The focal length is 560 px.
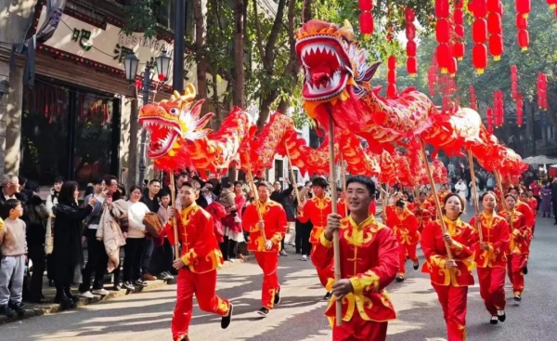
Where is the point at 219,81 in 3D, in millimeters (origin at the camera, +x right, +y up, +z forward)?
(-1721, 2601, 16344)

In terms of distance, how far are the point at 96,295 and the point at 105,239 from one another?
0.87 m

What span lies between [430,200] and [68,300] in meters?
8.58

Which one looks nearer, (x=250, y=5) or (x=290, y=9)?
(x=290, y=9)

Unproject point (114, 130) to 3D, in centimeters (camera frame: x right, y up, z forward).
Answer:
(-436, 106, 1489)

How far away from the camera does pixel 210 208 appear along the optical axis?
9461 millimetres

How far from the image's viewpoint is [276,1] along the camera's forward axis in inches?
896

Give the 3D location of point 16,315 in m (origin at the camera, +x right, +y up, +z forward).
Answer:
(-3.29, -1.82, 7.02)

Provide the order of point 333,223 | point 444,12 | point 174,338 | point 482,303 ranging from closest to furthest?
point 333,223 → point 174,338 → point 482,303 → point 444,12

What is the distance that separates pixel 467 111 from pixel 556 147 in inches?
1247

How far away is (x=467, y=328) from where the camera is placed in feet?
22.5

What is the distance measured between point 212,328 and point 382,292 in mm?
3304

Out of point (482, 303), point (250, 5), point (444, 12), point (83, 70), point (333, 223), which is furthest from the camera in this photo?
point (250, 5)

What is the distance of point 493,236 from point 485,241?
112 millimetres

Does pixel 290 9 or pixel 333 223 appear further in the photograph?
pixel 290 9

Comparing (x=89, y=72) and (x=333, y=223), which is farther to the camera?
(x=89, y=72)

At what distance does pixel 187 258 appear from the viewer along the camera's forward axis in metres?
5.99

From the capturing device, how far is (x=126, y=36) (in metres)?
14.5

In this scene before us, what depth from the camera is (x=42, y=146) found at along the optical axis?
12.4m

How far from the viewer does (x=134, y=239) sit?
897 centimetres

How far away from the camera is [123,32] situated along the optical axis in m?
14.3

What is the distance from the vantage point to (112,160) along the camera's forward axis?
1491 cm

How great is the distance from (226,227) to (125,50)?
18.3 feet
